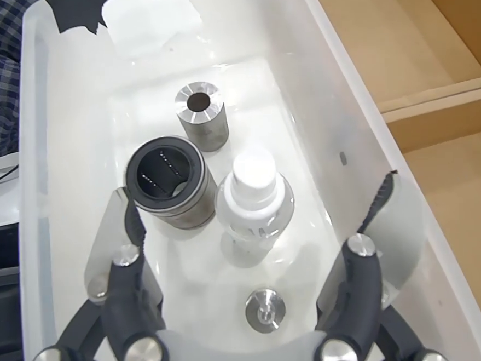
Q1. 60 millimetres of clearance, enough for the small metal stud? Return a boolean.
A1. True

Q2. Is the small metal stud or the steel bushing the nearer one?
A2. The small metal stud.

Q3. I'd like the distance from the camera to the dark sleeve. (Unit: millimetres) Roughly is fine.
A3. 211 millimetres.

